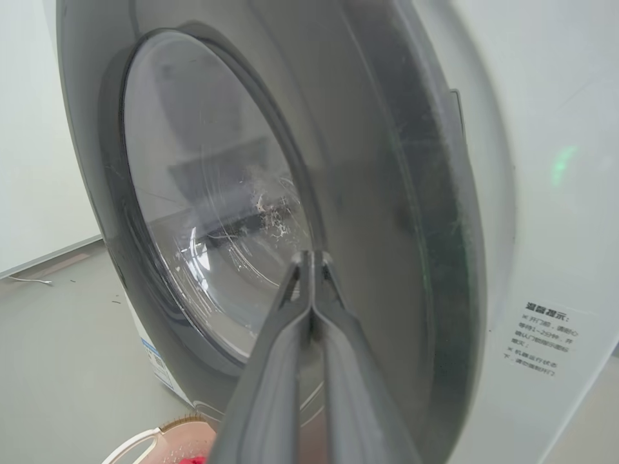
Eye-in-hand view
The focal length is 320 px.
Query: nearer the camera? point (71, 325) or point (603, 338)
Result: point (603, 338)
Query: nearer the camera? point (510, 66) or point (82, 308)
Result: point (510, 66)
Query: nearer the camera? point (513, 283) or point (593, 142)
Result: point (593, 142)
Query: What's the depth to point (25, 399), in centimetres?
Result: 55.2 centimeters
Query: So how far is point (510, 66) from point (593, 142), in centimetres?
Result: 4.6 centimeters
Query: what's the real distance point (25, 399) to point (513, 283)
I need it in centimetres.
Result: 79.9 centimeters
